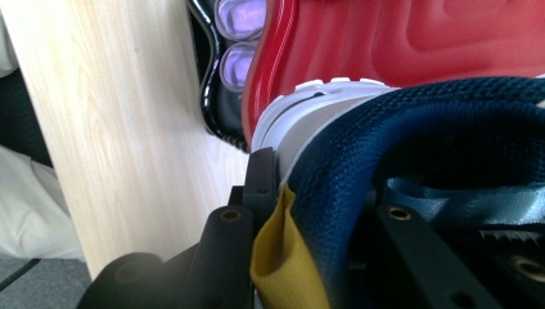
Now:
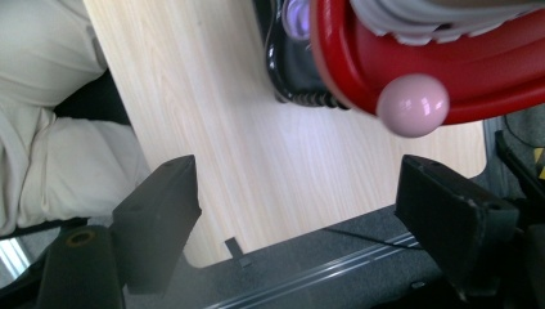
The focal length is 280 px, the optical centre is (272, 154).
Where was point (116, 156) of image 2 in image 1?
[18, 172]
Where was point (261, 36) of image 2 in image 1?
[198, 76]
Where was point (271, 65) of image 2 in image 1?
[205, 103]
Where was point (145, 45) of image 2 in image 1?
[73, 63]
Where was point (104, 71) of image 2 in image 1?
[11, 74]
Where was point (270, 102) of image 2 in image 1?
[201, 132]
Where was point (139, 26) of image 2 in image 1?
[68, 42]
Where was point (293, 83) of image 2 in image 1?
[224, 122]
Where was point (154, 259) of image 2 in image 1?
on the gripper
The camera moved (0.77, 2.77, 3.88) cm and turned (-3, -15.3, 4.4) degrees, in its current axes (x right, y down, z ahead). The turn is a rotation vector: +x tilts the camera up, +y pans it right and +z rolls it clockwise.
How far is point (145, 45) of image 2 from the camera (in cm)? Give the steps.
Same point in image 1: (73, 63)
Lens distortion: small
With the camera's turn undone = (73, 63) rotated by (3, 15.3, -4.4) degrees = (162, 71)
Parallax in y = 71 − 45 = 26 px
Pixels from centre = 71 − 154 = -83 px
Depth = (focal length × move down − pixels from centre × move ahead) / parallax = (280 × 2.77 − (-83) × 3.88) / 26 = (775.6 − (-322.04)) / 26 = 1097.64 / 26 = 42.2 cm
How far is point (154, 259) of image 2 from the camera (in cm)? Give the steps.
Same point in image 1: it moves with the camera, so can't triangulate
Depth ≈ 6.8 cm
